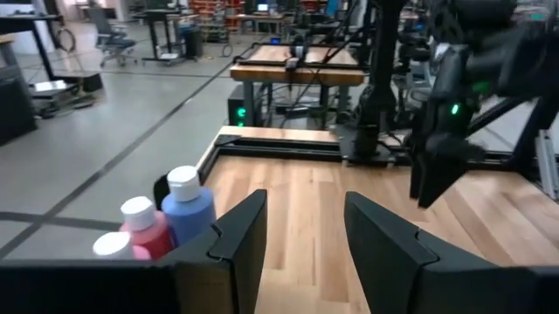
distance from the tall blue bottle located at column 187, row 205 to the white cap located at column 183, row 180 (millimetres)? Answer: ~25 millimetres
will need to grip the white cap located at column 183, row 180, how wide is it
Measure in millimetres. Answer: ~27 millimetres
